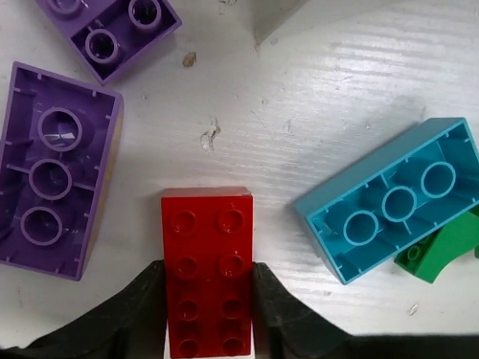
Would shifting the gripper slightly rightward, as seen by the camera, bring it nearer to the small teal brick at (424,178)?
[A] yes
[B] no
A
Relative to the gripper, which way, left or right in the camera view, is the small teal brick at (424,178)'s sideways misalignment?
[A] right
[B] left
A
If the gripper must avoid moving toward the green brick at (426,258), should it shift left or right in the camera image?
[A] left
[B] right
A
